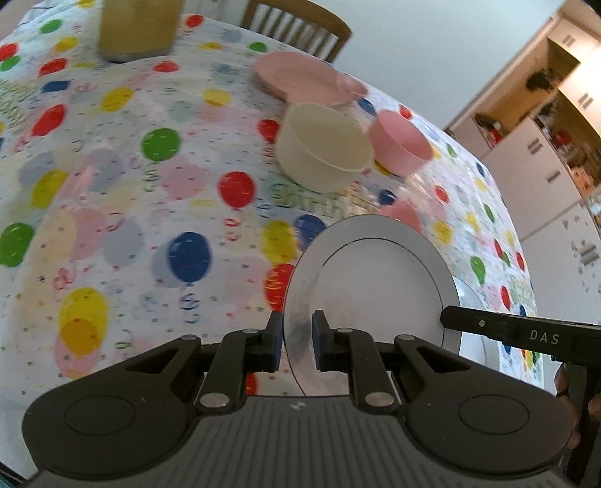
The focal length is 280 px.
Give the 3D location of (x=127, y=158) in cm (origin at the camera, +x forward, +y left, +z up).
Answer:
(24.5, 17.7, 9.6)

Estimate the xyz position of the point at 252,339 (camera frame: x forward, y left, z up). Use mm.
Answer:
(97, 16, -32)

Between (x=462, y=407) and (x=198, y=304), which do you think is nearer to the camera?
(x=462, y=407)

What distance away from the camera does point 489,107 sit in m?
2.351

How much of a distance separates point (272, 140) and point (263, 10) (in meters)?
1.030

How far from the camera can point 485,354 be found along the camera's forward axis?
304 mm

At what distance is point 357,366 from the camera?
75 mm

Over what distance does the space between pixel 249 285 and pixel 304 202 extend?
0.121 meters

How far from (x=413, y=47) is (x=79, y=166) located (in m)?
1.356

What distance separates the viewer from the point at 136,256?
21.1 cm

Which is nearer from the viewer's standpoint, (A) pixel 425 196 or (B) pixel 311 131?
(B) pixel 311 131

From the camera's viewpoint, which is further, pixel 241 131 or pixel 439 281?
pixel 241 131

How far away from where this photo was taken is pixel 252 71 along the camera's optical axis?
40.0 cm

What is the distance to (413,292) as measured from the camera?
7.81 inches

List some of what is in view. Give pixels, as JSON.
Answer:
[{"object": "thin dark ring", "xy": [375, 285]}]

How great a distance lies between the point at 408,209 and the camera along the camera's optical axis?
14.28 inches

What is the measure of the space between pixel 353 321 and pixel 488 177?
2.518 ft

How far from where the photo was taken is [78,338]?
0.530 feet
